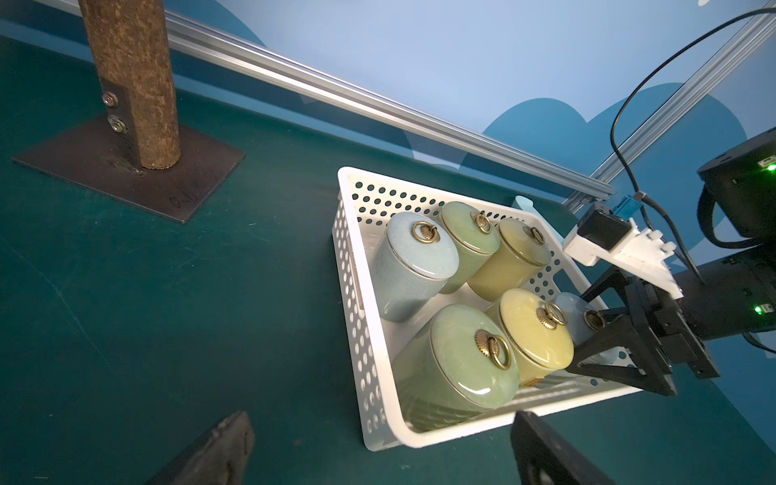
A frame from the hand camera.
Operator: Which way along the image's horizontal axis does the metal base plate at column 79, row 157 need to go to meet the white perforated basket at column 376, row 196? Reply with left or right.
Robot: Right
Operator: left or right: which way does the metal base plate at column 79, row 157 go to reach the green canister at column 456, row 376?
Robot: Right
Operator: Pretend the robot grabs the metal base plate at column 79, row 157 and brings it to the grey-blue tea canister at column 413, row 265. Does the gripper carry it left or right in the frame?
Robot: Right
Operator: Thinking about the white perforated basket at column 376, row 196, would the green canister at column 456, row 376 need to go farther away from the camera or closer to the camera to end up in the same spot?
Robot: Farther
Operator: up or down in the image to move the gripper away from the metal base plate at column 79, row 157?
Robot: Down
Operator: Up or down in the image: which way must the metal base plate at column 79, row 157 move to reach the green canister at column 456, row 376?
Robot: Down
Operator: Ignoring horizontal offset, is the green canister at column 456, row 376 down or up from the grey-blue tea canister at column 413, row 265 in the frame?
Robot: Down
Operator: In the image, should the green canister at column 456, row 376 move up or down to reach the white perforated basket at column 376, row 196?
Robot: Up
